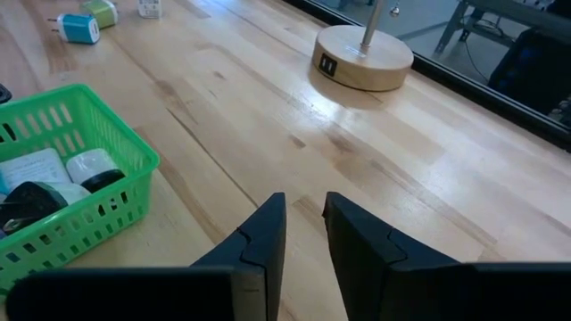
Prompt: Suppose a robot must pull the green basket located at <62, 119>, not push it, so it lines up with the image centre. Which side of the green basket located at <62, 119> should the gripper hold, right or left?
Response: right

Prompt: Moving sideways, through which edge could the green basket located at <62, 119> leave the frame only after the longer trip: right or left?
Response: right

